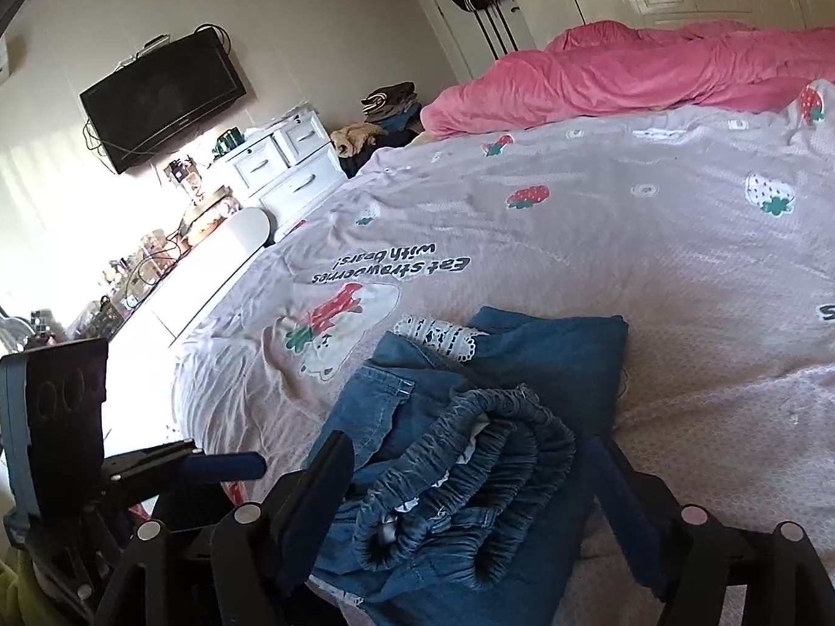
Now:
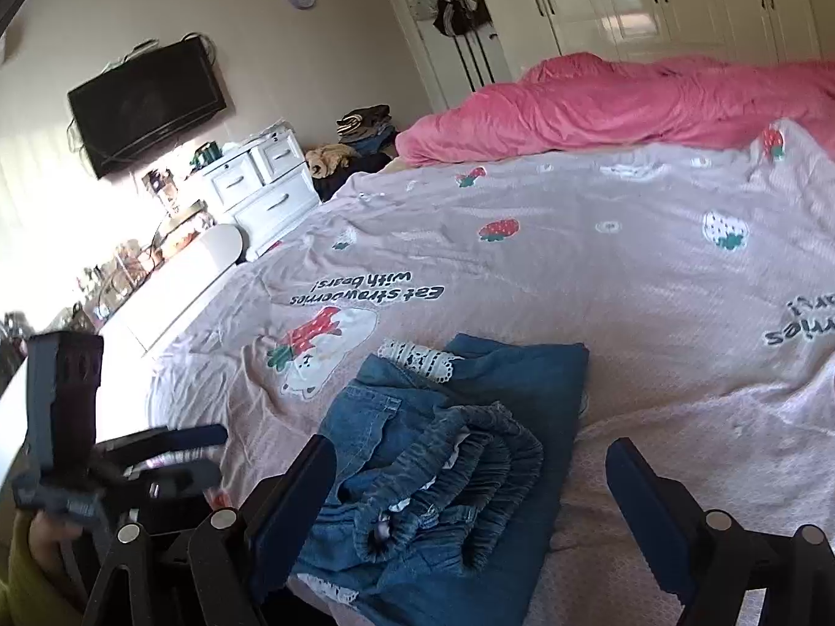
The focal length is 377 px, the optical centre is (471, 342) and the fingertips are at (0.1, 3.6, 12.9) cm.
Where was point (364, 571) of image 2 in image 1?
[368, 576]
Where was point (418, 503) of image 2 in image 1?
[428, 504]
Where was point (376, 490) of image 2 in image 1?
[379, 489]
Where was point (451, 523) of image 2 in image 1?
[465, 528]
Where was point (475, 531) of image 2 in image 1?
[492, 536]
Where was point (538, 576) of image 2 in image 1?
[565, 587]
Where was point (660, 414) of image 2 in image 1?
[709, 398]
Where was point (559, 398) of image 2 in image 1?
[594, 378]
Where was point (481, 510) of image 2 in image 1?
[501, 511]
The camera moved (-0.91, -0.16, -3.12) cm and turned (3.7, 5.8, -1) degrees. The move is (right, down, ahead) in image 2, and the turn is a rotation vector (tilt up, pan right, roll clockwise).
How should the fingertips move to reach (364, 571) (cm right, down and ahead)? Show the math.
Same point in image 1: (368, 576)
Lens distortion: noticeable, but triangulation still works here
Without the rotation = (368, 576) rotated by (-3.7, -5.8, 1) degrees = (315, 618)
Parallax in x = 315 - 364 = -49 px
Pixels from centre = 315 - 471 = -156 px
Depth = (focal length · move right - pixels from centre · move ahead) / parallax = (377 · (-0.91) - (-156) · (-3.12)) / (-49) = (-343.07 - 486.72) / (-49) = -829.79 / (-49) = 16.9 cm
Right of the camera ≈ -5.7 cm
Down from the camera ≈ 12.3 cm
From the fingertips = (right, down, depth) - fingertips = (-5.7, 12.3, 16.9) - (0.1, 3.6, 12.9) = (-5.8, 8.7, 4.0) cm
Between the fingers? no
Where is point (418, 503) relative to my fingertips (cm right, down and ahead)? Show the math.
Same point in image 1: (428, 504)
Lens distortion: small
Without the rotation = (428, 504) rotated by (-3.7, -5.8, 1) degrees = (384, 536)
Parallax in x = 384 - 418 = -34 px
Pixels from centre = 384 - 471 = -87 px
Depth = (focal length · move right - pixels from centre · move ahead) / parallax = (377 · (-0.91) - (-87) · (-3.12)) / (-34) = (-343.07 - 271.44) / (-34) = -614.51 / (-34) = 18.1 cm
Right of the camera ≈ -2.7 cm
Down from the camera ≈ 8.4 cm
From the fingertips = (right, down, depth) - fingertips = (-2.7, 8.4, 18.1) - (0.1, 3.6, 12.9) = (-2.8, 4.8, 5.2) cm
Between the fingers? no
